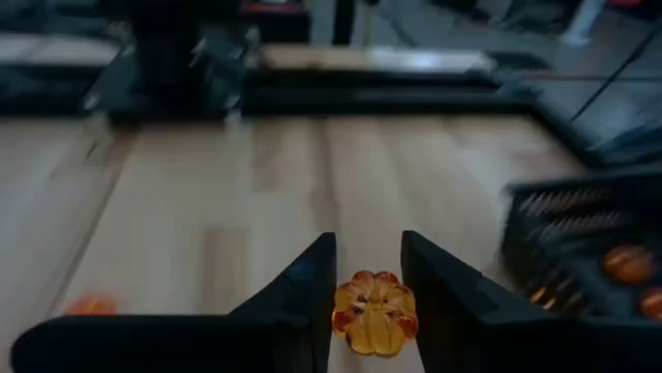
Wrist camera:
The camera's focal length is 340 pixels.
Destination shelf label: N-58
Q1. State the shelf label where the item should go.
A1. Shelf N-58

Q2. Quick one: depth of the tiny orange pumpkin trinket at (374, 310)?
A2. 8.2 cm

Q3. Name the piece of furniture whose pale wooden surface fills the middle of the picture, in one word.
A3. Table

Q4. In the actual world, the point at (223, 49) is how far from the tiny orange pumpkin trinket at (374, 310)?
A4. 32.0 cm

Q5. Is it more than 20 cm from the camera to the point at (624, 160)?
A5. Yep

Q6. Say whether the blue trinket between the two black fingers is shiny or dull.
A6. The trinket between the fingers is orange rather than blue, and it looks shiny.

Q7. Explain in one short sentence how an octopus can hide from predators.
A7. An octopus can change its skin's color and texture to blend in with its surroundings.

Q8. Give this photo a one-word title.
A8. Grasped

